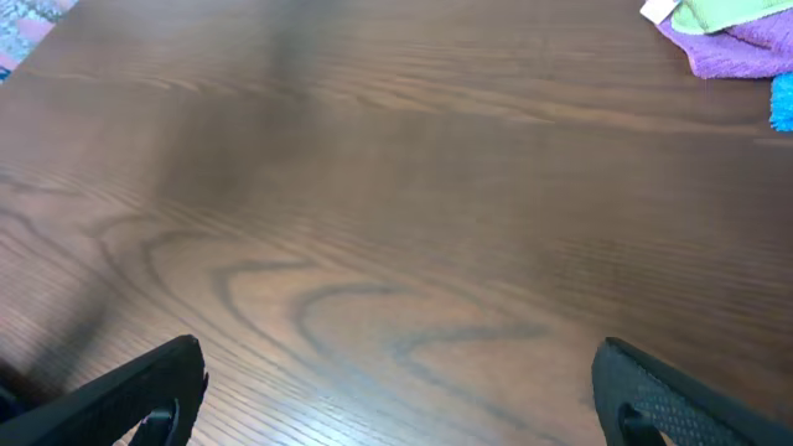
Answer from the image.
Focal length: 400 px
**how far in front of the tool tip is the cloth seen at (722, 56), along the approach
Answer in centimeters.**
27.1 centimeters

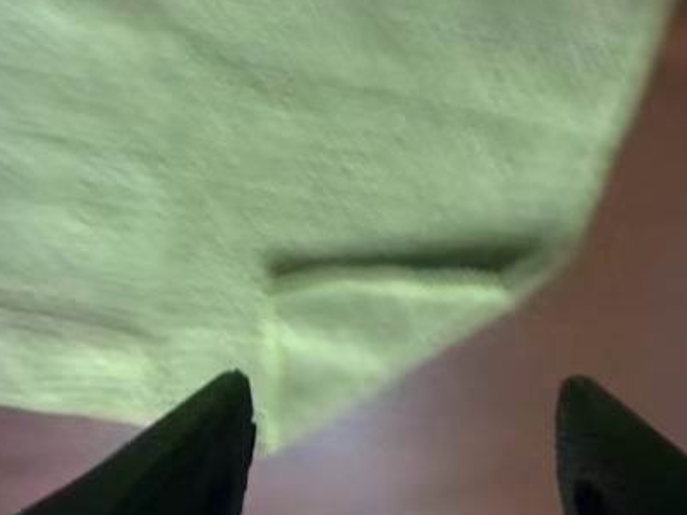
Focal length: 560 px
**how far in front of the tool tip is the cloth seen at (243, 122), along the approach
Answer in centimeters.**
11.7 centimeters

